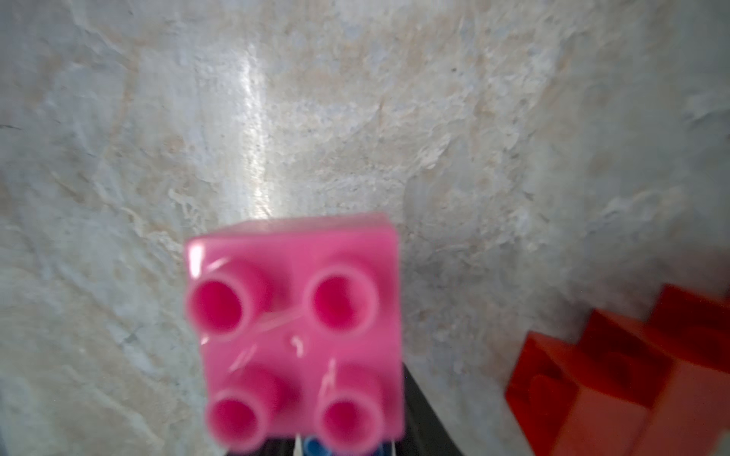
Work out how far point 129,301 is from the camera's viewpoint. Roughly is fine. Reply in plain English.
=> Point 129,301 appears at a camera distance of 6 in.
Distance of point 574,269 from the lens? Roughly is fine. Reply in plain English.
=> From where the picture was taken, point 574,269 is about 4 in away.
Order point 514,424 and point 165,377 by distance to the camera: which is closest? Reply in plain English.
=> Point 514,424 and point 165,377 differ in depth, and the closer of them is point 514,424.
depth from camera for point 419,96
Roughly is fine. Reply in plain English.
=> The distance between the camera and point 419,96 comes out to 4 in.
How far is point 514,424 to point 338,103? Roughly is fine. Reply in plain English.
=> A straight line from point 514,424 to point 338,103 would be 6 in long.
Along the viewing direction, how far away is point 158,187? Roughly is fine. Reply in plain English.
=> The camera sees point 158,187 at a depth of 5 in.
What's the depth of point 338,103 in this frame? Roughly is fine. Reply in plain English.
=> The picture puts point 338,103 at a depth of 4 in.
